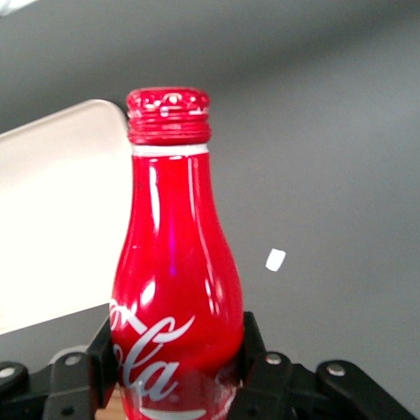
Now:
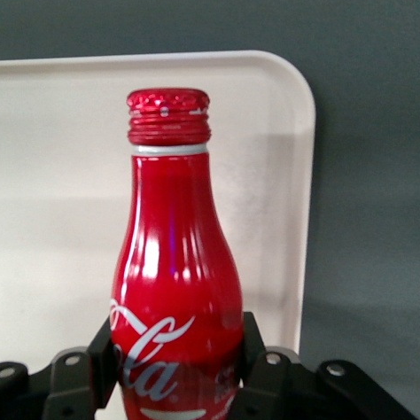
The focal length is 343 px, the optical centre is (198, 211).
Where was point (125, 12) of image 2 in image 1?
[37, 100]
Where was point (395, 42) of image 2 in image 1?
[149, 80]
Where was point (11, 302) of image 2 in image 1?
[30, 248]
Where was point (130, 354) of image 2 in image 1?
moved
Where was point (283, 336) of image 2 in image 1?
hidden
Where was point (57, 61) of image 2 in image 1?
[14, 131]
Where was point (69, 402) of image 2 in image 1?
on the gripper
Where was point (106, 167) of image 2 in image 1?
[53, 169]
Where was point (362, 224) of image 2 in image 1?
hidden
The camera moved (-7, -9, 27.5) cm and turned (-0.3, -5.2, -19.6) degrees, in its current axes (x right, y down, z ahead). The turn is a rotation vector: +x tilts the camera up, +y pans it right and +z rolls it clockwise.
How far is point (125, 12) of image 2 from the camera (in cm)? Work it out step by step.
Same point in image 1: (37, 100)
Lens distortion: small
Corrected for the turn = (37, 100) rotated by (0.3, 5.2, 19.6) degrees = (117, 61)
Disparity in y = 61 - 12 = 49 px
Pixels from centre = 61 - 211 = -150 px
Depth = (focal length * move down - pixels from centre * move ahead) / disparity = (343 * (-9) - (-150) * 27.5) / 49 = (-3087 - (-4125)) / 49 = 1038 / 49 = 21.2 cm
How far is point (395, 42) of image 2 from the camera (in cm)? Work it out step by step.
Same point in image 1: (149, 80)
Lens distortion: small
Corrected for the turn = (149, 80) rotated by (0.3, 5.2, 19.6) degrees = (227, 75)
Disparity in x = 227 - 395 = -168 px
Pixels from centre = 227 - 198 = 29 px
Depth = (focal length * move right - pixels from centre * move ahead) / disparity = (343 * (-7) - 29 * 27.5) / (-168) = (-2401 - 797.5) / (-168) = -3198.5 / (-168) = 19.0 cm
